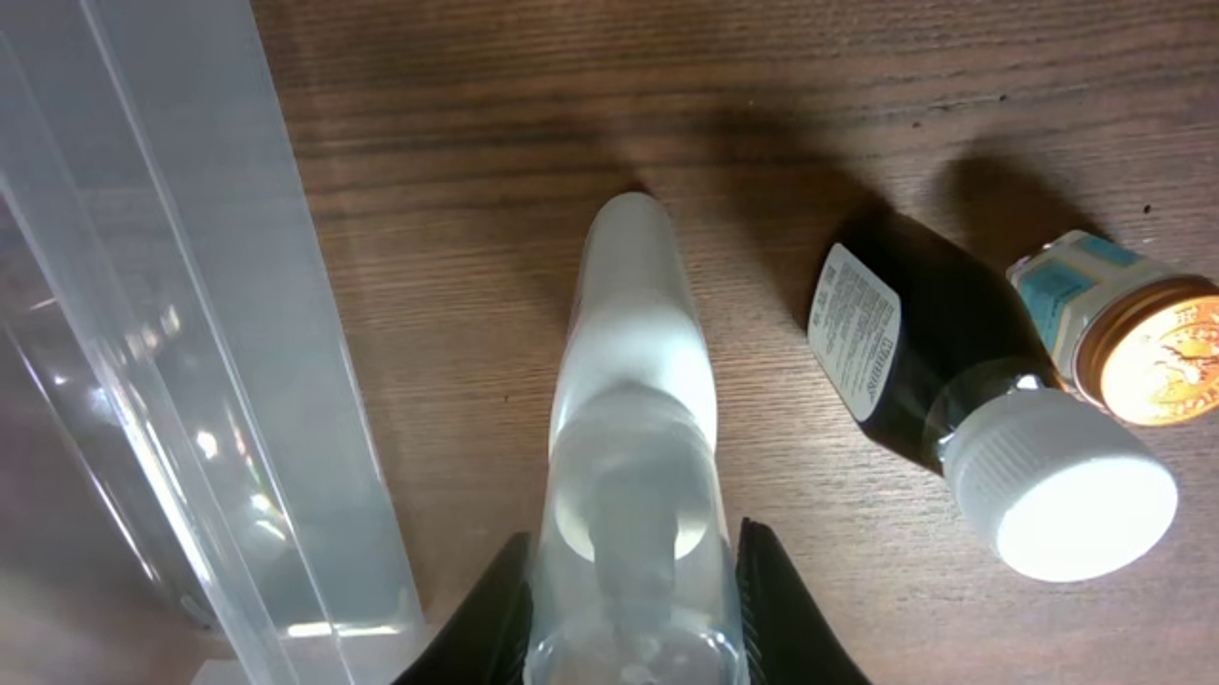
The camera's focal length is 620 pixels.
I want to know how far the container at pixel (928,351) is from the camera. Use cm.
Somewhere near 13 cm.
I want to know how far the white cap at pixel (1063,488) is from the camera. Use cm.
Somewhere near 10 cm.
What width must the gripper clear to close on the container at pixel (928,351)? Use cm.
About 3 cm, judging by the image.
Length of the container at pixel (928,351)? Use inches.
around 4 in
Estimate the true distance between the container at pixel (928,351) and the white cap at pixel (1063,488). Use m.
I get 0.04 m.
